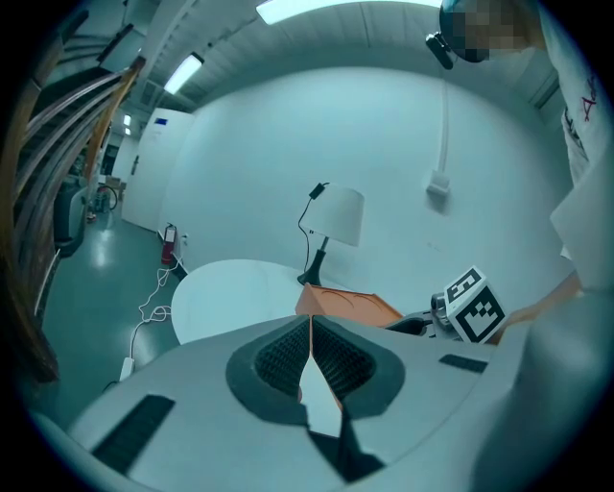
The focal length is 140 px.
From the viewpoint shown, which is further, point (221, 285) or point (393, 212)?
point (393, 212)

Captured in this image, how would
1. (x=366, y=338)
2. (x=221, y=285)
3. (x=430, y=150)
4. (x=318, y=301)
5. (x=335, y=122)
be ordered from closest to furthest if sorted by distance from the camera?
(x=366, y=338), (x=318, y=301), (x=221, y=285), (x=430, y=150), (x=335, y=122)

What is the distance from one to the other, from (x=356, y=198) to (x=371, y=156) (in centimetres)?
36.7

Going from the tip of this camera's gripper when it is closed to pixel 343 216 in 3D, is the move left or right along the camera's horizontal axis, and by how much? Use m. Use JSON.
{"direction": "right", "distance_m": 0.096}

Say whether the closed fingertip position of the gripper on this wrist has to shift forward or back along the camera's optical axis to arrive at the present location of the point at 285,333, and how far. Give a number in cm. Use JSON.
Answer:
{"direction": "back", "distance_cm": 3.2}

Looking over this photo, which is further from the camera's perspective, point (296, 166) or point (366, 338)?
point (296, 166)

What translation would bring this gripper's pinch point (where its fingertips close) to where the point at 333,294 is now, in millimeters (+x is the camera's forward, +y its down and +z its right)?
(241, 74, 53)

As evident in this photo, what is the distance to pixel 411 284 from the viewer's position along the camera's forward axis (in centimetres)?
53.5

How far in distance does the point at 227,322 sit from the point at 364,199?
0.503 meters

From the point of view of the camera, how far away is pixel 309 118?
29.10 inches

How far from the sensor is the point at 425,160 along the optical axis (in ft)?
1.676

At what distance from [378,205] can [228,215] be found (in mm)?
956

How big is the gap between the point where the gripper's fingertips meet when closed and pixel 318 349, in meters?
0.031

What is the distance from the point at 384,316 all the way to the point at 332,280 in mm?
357

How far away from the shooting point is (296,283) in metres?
0.501

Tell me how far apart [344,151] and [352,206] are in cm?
42.8

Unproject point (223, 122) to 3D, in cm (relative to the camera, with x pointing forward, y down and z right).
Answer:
(110.5, -125.5, -88.7)

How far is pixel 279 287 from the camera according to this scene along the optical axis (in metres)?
0.427

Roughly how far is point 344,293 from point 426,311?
0.687ft

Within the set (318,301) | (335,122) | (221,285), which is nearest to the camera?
(318,301)

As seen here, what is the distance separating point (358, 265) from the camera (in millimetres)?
624

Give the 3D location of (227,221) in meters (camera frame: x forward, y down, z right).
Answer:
(0.959, -0.161, -0.583)

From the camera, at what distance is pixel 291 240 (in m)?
0.757

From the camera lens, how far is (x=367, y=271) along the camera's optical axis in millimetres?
608

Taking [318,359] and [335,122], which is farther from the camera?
[335,122]

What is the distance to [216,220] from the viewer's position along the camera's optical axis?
1.015 m

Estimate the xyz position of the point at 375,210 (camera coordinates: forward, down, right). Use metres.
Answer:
(0.602, -0.146, 0.295)
